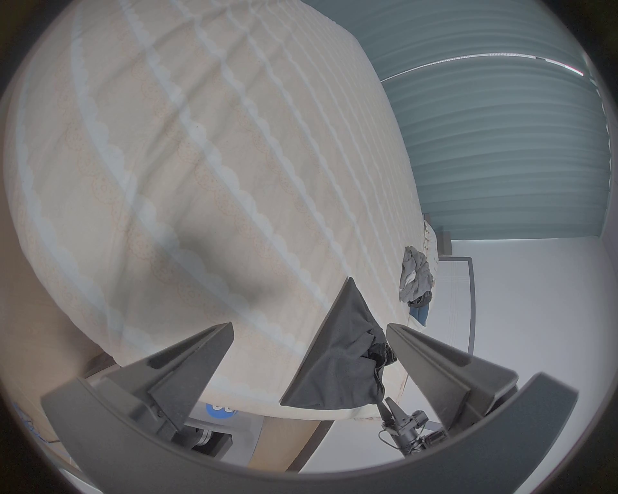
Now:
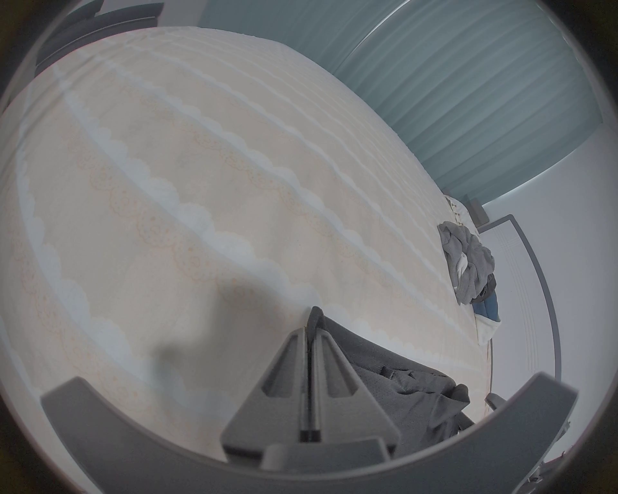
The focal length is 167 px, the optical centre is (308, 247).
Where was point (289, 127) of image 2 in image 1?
[357, 179]
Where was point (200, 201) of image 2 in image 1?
[331, 227]
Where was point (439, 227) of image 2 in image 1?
[406, 248]
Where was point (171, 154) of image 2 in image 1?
[322, 198]
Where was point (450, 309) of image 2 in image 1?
[392, 299]
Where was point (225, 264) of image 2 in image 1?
[335, 254]
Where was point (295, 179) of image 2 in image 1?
[354, 218]
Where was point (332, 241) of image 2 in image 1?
[359, 250]
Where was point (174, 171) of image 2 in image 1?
[324, 210]
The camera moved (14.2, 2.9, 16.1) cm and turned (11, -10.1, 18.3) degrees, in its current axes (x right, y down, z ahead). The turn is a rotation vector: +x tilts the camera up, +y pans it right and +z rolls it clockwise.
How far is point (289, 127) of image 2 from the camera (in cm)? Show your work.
In image 1: (357, 179)
Lens distortion: too large to triangulate
Depth by eye: about 17.0 cm
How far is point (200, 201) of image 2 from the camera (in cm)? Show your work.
In image 1: (331, 227)
Lens distortion: too large to triangulate
Depth by eye: about 8.9 cm
